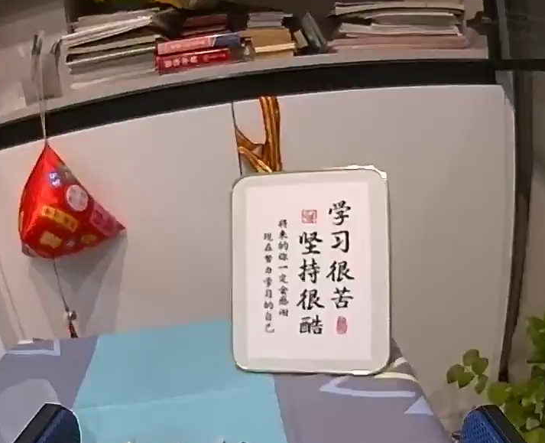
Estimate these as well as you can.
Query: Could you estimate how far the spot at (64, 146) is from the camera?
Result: 792 mm
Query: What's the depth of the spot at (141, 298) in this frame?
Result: 881 mm
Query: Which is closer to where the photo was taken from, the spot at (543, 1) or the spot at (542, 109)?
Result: The spot at (543, 1)
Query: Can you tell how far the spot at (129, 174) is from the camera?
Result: 815 mm
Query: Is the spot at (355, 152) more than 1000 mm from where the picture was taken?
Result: No
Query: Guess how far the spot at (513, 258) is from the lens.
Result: 920 mm
